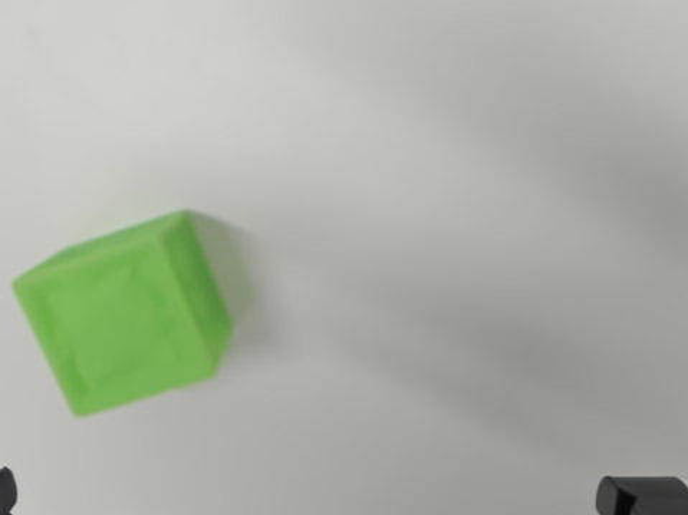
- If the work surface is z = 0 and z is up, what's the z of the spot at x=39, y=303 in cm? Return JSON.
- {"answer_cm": 5.1}
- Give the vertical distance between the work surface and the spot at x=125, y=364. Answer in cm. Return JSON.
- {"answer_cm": 5.0}
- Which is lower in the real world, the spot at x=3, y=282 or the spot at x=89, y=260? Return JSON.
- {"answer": "spot at x=3, y=282"}
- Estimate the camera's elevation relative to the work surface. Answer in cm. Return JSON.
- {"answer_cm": 29.2}
